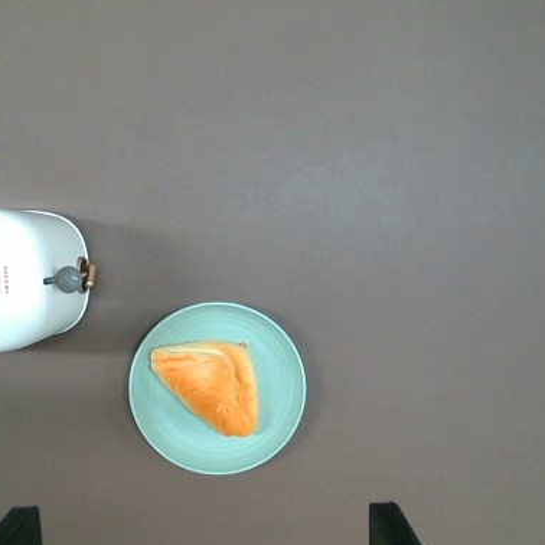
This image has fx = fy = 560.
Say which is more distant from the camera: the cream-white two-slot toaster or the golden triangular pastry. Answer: the golden triangular pastry
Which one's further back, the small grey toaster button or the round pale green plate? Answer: the round pale green plate
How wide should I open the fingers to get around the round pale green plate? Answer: 200 mm
